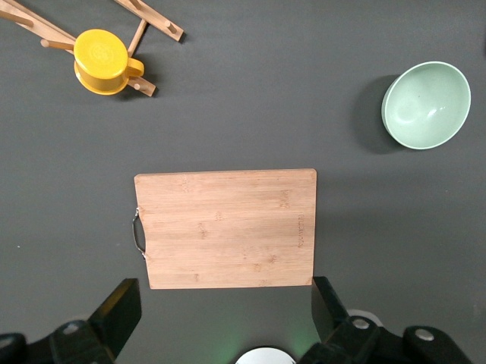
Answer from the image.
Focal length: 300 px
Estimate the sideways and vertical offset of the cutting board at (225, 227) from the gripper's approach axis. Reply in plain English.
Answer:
The in-plane displacement from the gripper axis to the cutting board at (225, 227) amounts to 2.9 centimetres left and 5.4 centimetres down.
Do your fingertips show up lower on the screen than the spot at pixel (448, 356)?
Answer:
No.
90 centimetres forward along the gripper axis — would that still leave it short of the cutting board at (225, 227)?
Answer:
No
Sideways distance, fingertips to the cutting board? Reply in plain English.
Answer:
In the left-right direction, the cutting board is displaced from the claw by 2.9 centimetres left.
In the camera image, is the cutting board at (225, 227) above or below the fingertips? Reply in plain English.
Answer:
The cutting board at (225, 227) appears above the fingertips in the camera image.
